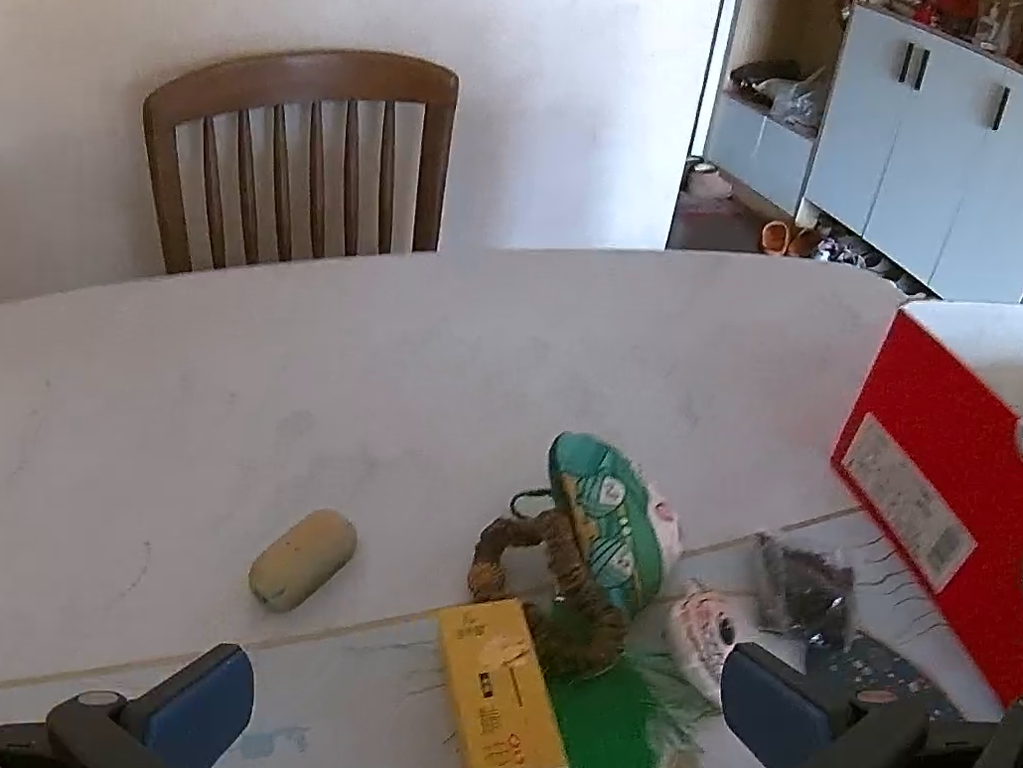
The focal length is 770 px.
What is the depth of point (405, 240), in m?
1.15
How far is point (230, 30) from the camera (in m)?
0.89
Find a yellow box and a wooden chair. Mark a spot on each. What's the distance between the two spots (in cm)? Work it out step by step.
Yellow box: pixel (503, 721), depth ~ 24.7 cm
Wooden chair: pixel (299, 160), depth ~ 101.8 cm
Gap across the image ~ 62.2 cm
Depth gap = 101.8 - 24.7 = 77.1 cm
Straight-line distance = sqrt(gap across the image**2 + depth gap**2) = sqrt(62.2**2 + 77.1**2) = 99.1 cm
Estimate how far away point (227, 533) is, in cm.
33.5
